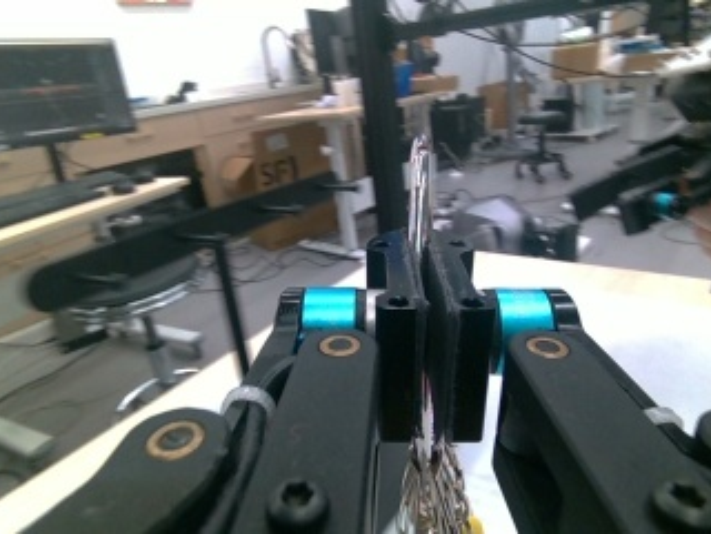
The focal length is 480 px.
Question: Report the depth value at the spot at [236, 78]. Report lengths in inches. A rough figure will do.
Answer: 127 inches from the camera.

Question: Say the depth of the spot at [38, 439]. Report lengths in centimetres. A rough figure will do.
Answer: The spot at [38, 439] sits about 138 centimetres away.

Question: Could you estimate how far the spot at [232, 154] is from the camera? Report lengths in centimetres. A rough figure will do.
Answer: Roughly 280 centimetres from the viewpoint.

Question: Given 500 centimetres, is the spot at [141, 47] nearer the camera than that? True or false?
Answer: true

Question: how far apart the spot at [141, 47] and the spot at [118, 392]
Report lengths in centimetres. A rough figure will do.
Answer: About 207 centimetres, straight-line.

